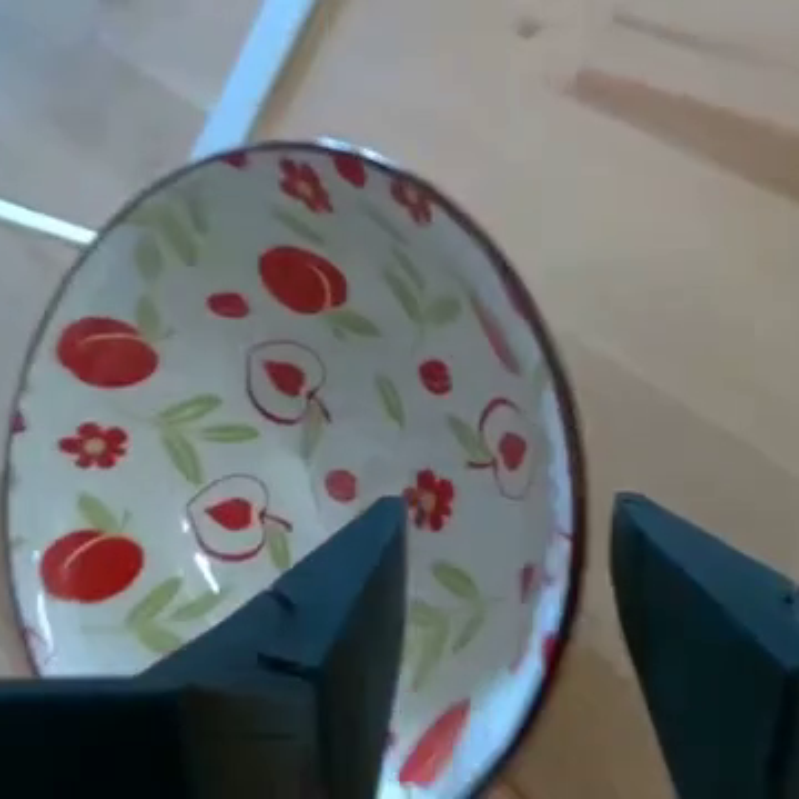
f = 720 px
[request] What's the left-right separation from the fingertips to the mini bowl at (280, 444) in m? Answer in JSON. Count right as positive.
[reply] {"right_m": -0.051}
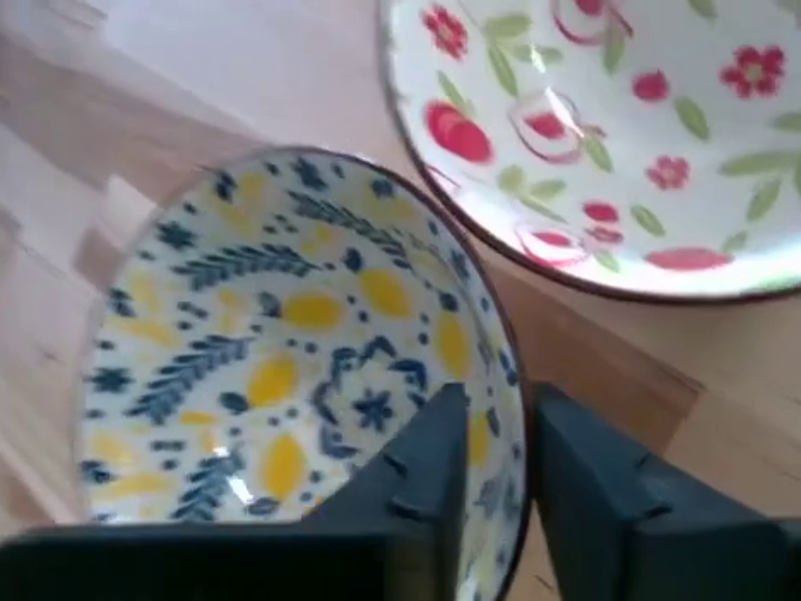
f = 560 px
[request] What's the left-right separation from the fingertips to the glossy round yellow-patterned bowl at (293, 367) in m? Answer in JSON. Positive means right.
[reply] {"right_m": -0.057}
